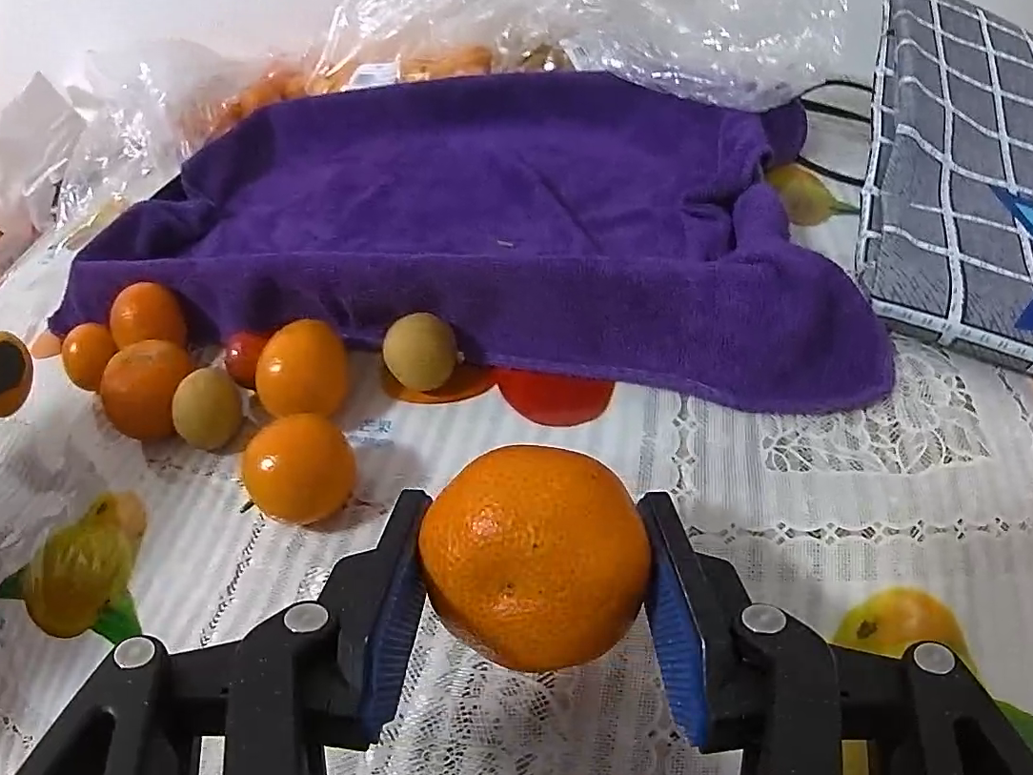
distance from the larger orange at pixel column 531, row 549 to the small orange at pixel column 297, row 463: 8.6 centimetres
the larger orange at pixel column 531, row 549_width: 3.8 centimetres
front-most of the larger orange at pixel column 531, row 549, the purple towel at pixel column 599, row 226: the larger orange
